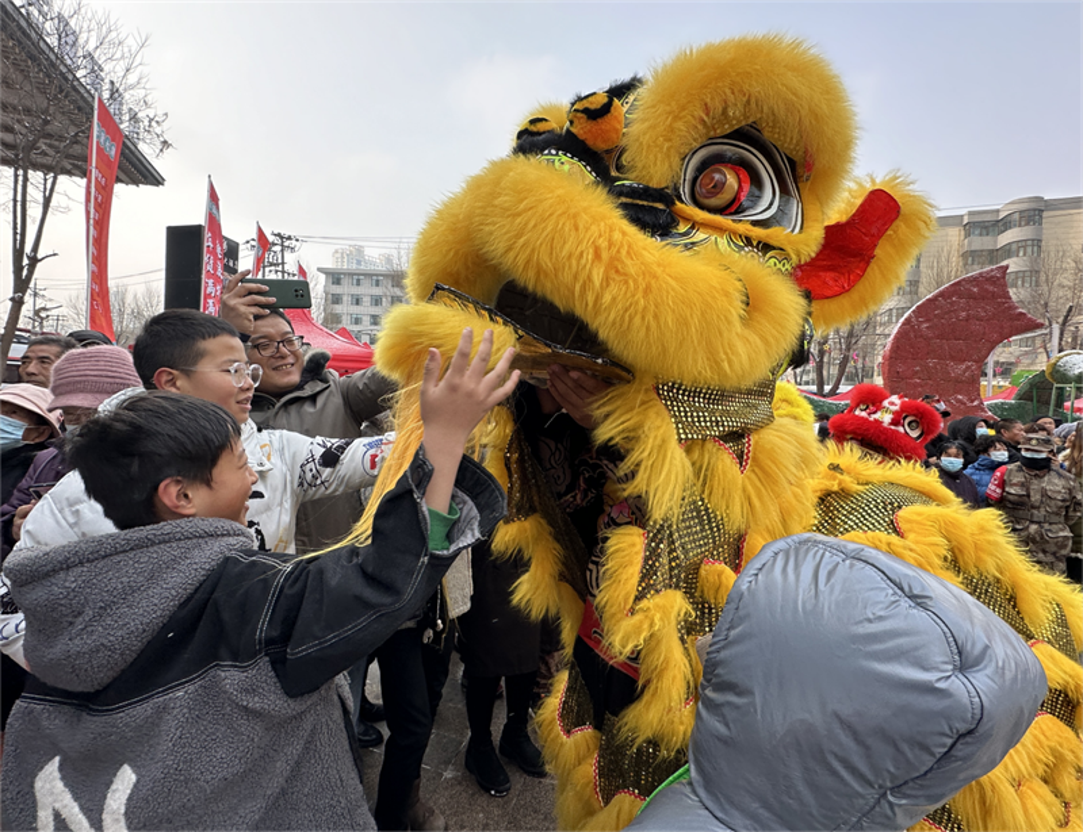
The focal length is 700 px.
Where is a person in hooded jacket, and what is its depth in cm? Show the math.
Pixel: (312, 417)
Endpoints: (247, 271), (381, 742)
Apparent size = √((381 − 247)² + (742 − 271)²) = 490 px
Physical size ≈ 116.8 cm
Distance = focal length × physical size ÷ apparent size = 700 × 116.8 ÷ 490 = 166.9 cm
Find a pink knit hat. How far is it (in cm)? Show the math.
Pixel: (91, 376)
Endpoints: (49, 388), (133, 364)
Apparent size = √((133 − 49)² + (388 − 364)²) = 87 px
Physical size ≈ 19.7 cm
Distance = focal length × physical size ÷ apparent size = 700 × 19.7 ÷ 87 = 158.5 cm
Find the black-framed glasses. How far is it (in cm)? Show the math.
Pixel: (234, 372)
Endpoints: (178, 367), (261, 375)
Apparent size = √((261 − 178)² + (375 − 367)²) = 83 px
Physical size ≈ 14.8 cm
Distance = focal length × physical size ÷ apparent size = 700 × 14.8 ÷ 83 = 124.8 cm
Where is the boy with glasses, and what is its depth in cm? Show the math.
Pixel: (268, 451)
Endpoints: (46, 494), (382, 437)
Apparent size = √((382 − 46)² + (494 − 437)²) = 341 px
Physical size ≈ 59.7 cm
Distance = focal length × physical size ÷ apparent size = 700 × 59.7 ÷ 341 = 122.6 cm
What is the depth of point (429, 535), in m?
0.774
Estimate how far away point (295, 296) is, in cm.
169.0
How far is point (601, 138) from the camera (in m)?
0.991
